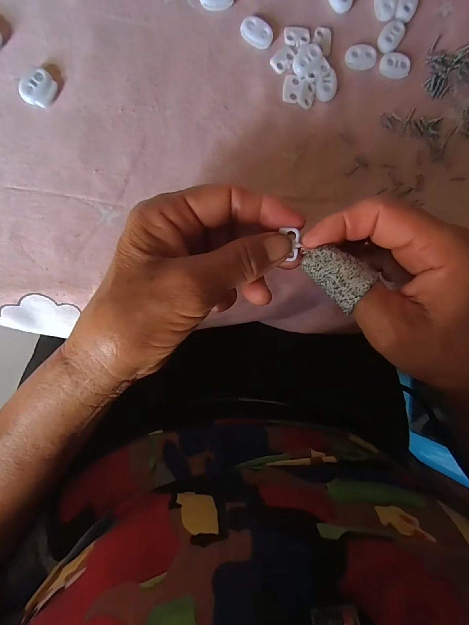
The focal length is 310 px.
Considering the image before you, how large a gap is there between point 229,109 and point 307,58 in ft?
0.204

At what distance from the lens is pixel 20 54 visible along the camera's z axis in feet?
0.647

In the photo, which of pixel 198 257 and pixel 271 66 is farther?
pixel 271 66

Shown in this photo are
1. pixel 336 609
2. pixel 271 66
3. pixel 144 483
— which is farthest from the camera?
pixel 271 66

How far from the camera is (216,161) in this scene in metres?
0.218

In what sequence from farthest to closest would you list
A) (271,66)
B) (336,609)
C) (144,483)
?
1. (271,66)
2. (144,483)
3. (336,609)

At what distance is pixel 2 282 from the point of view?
20.6cm

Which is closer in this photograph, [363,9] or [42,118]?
[42,118]

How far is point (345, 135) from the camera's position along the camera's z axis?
22.8 cm

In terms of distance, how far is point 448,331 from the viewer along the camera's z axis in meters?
0.156

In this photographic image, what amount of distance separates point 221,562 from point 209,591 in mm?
11

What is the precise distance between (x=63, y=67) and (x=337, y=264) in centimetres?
21.2

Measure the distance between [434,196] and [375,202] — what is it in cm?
12.5

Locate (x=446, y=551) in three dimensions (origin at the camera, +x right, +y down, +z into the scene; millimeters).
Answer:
(106, 119, 156)

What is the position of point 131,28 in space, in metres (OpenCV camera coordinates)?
(-0.067, -0.185, 0.204)

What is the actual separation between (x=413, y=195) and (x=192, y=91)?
0.178 meters

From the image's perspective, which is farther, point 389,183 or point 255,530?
point 389,183

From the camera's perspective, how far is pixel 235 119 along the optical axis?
0.714 feet

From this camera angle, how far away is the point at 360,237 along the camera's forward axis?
0.165 metres

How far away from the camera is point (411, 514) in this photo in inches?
6.75

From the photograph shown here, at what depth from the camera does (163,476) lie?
0.195 metres

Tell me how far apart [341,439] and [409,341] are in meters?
0.119

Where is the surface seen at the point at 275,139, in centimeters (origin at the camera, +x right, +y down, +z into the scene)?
(2.9, -12.3, 22.2)
